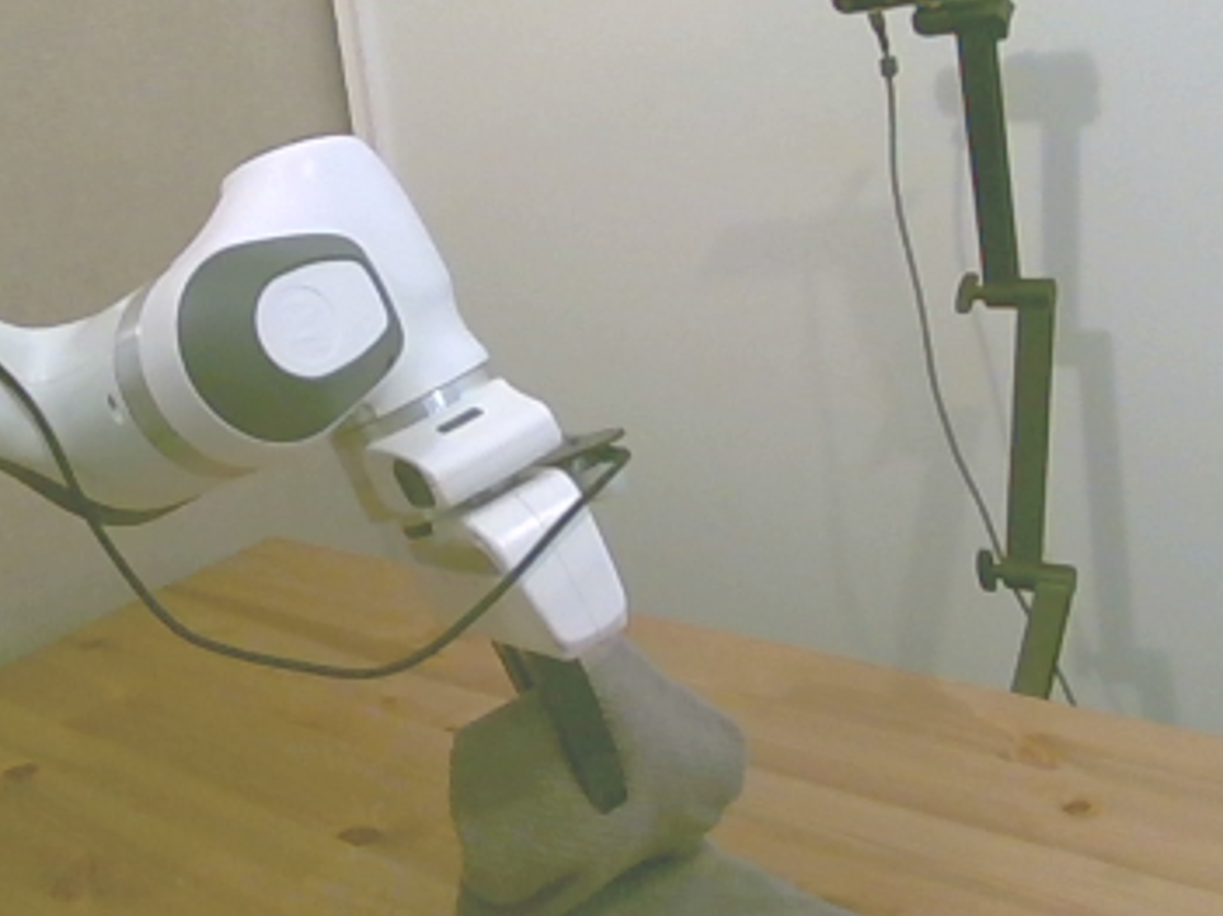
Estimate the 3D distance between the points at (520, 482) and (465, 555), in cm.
7.8
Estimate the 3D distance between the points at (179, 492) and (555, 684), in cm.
20.0
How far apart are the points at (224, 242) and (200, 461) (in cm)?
9.3
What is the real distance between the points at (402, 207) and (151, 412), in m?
0.156
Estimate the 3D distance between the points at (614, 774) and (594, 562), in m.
0.148
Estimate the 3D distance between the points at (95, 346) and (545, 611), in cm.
22.5
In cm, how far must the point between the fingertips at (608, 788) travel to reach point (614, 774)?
1.3
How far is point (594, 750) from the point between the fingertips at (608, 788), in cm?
2.9
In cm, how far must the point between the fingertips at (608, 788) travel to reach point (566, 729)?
4.7
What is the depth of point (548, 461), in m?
0.601
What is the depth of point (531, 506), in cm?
58.2
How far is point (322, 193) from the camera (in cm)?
61.4
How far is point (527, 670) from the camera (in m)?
0.668
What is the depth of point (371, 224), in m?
0.622
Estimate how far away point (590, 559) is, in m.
0.582
